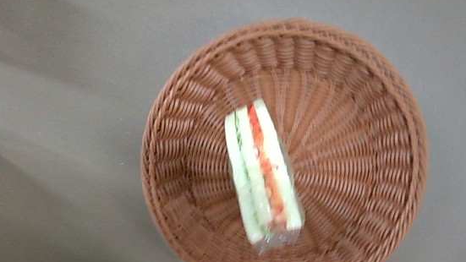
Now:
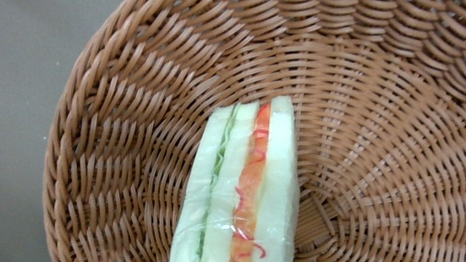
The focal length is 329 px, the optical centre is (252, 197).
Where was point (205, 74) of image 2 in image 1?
[208, 104]
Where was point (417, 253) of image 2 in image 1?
[342, 167]
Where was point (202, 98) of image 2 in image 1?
[210, 117]
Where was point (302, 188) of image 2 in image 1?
hidden
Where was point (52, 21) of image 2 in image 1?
[114, 97]
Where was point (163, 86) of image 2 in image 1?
[189, 117]
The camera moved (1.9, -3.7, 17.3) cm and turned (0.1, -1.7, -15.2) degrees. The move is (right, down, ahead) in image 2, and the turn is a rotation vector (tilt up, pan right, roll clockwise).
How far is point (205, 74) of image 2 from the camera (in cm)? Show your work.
In image 1: (208, 104)
Lens distortion: small
Without the rotation = (208, 104) rotated by (-0.1, 1.7, 15.2) degrees = (244, 98)
Disparity in x = 244 − 205 = 39 px
Pixels from centre = 244 − 252 = -8 px
Depth = (focal length × move right − pixels from centre × move ahead) ÷ disparity = (329 × 1.9 − (-8) × 17.3) ÷ 39 = (625.1 − (-138.4)) ÷ 39 = 763.5 ÷ 39 = 19.6 cm
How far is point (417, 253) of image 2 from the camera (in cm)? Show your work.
In image 1: (342, 167)
Lens distortion: small
Without the rotation = (342, 167) rotated by (-0.1, 1.7, 15.2) degrees = (357, 193)
Disparity in x = 357 − 417 = -60 px
Pixels from centre = 357 − 252 = 105 px
Depth = (focal length × move right − pixels from centre × move ahead) ÷ disparity = (329 × 1.9 − 105 × 17.3) ÷ (-60) = (625.1 − 1816.5) ÷ (-60) = -1191.4 ÷ (-60) = 19.9 cm
